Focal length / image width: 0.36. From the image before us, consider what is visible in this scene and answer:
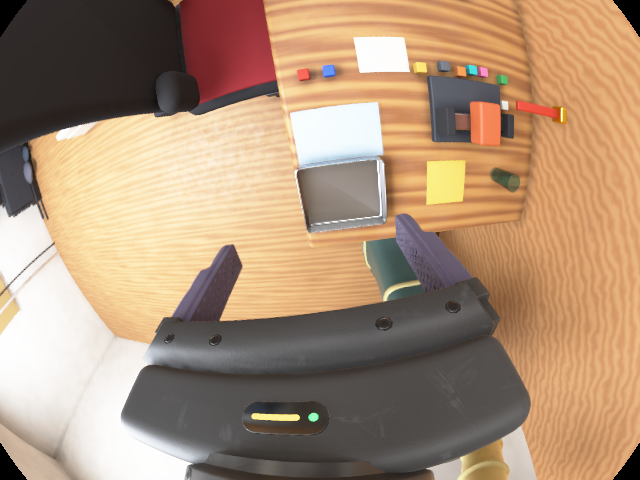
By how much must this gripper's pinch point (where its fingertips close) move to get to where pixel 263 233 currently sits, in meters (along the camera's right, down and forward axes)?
(-0.389, -0.047, 1.401)

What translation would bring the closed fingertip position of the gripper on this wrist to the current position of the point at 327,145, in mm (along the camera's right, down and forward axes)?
(23, -239, 388)

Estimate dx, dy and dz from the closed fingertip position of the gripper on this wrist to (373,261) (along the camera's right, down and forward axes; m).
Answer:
(0.284, 0.111, 1.015)

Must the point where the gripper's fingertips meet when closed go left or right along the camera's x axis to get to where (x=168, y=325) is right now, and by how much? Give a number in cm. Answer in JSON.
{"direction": "left", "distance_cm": 5.3}

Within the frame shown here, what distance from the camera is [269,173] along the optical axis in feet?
4.401

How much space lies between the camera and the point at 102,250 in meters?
1.685

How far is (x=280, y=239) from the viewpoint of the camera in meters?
1.576

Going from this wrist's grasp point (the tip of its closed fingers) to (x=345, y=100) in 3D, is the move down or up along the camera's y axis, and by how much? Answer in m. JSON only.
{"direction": "up", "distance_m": 0.342}

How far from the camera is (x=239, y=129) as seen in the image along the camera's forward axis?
1.199 metres

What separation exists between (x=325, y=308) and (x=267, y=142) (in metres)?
1.396

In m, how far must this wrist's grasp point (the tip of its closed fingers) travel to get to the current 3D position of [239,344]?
0.100

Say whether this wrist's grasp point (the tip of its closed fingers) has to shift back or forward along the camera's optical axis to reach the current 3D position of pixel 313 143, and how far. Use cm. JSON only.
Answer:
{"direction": "forward", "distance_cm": 38.6}

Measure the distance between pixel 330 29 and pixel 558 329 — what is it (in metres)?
1.105

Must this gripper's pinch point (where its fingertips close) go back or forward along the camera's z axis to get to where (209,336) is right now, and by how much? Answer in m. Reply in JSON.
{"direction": "back", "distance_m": 0.090}

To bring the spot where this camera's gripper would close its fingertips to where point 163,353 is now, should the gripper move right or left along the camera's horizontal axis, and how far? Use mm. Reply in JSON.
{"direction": "left", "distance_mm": 48}

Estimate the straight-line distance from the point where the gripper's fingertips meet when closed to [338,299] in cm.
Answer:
178.2

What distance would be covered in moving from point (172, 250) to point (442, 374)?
205.2 cm

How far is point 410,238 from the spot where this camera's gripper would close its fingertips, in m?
0.064

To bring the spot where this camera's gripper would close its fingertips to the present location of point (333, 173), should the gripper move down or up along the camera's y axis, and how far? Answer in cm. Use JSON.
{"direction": "up", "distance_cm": 17.5}

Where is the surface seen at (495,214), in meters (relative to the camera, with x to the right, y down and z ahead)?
(0.604, -0.088, 0.620)
